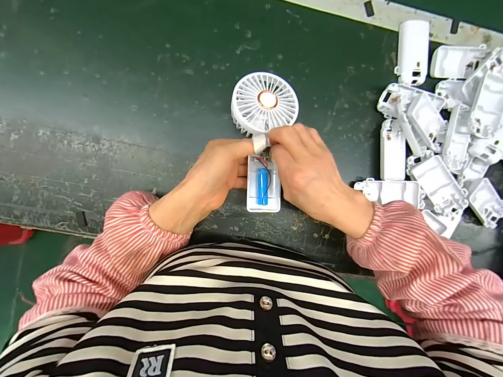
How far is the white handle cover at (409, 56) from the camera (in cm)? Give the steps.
Opposite edges: (414, 20), (409, 85)
Actual size ≈ 10.1 cm
Size in the image = sqrt((414 - 409)^2 + (85 - 20)^2) = 65 px
Focal length ≈ 220 px
Distance = focal length * actual size / size in the image = 220 * 10.1 / 65 = 34.2 cm
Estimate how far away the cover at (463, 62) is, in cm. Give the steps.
Opposite edges: (432, 55), (488, 55)
Actual size ≈ 8.9 cm
Size in the image = 488 - 432 = 56 px
Distance = focal length * actual size / size in the image = 220 * 8.9 / 56 = 35.0 cm
